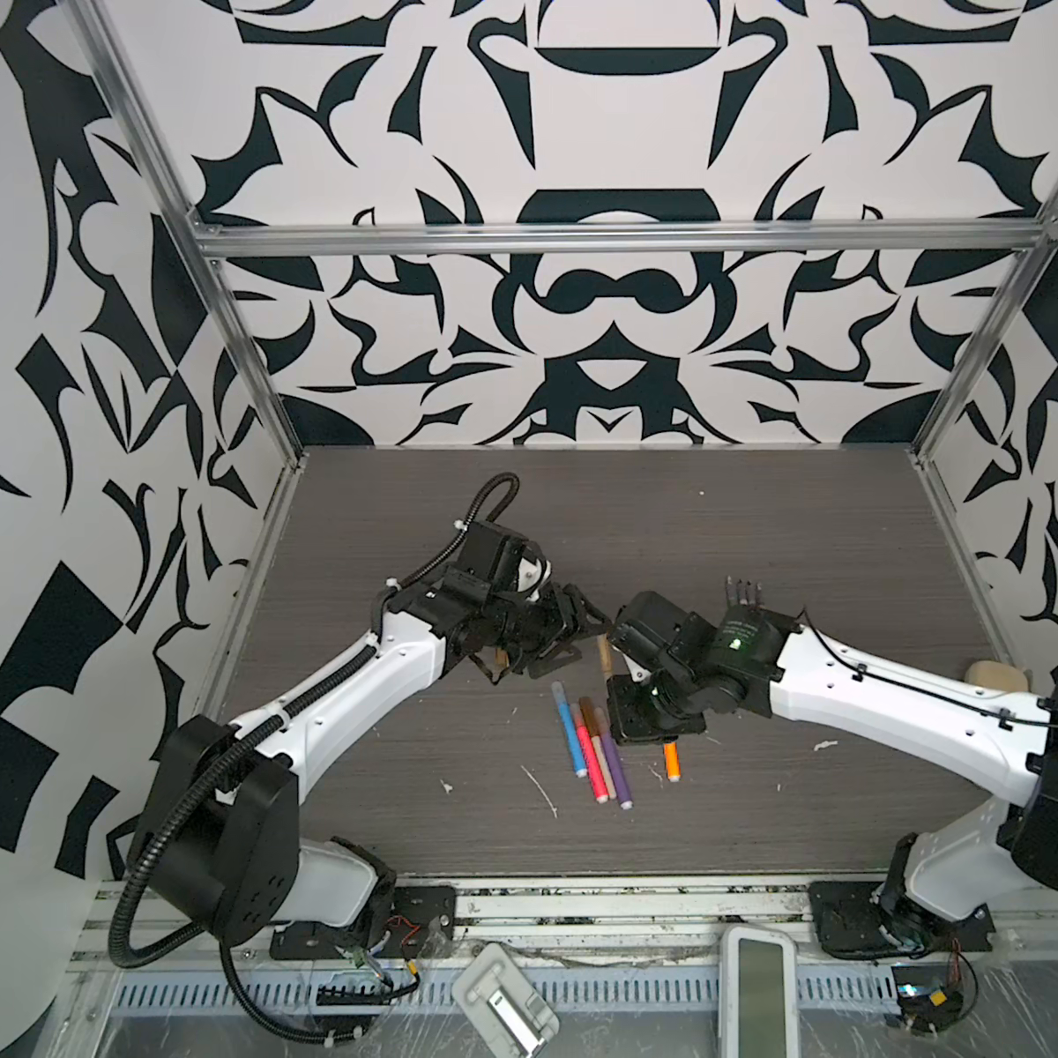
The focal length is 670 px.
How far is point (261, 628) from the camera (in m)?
1.010
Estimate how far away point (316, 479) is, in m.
1.230
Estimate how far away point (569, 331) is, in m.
1.091
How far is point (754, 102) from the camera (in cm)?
83.7
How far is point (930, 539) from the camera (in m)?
1.146
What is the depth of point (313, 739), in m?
0.465
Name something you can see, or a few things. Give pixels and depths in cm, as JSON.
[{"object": "brown capped cream pen", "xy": [587, 705], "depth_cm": 91.6}, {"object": "white clamp bracket", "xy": [492, 987], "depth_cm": 69.2}, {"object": "white rectangular tablet device", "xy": [758, 973], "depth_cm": 68.2}, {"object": "pink red highlighter pen", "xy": [596, 777], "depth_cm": 84.8}, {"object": "blue highlighter pen", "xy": [579, 768], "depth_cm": 85.7}]
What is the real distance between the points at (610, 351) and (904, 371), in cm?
50.7
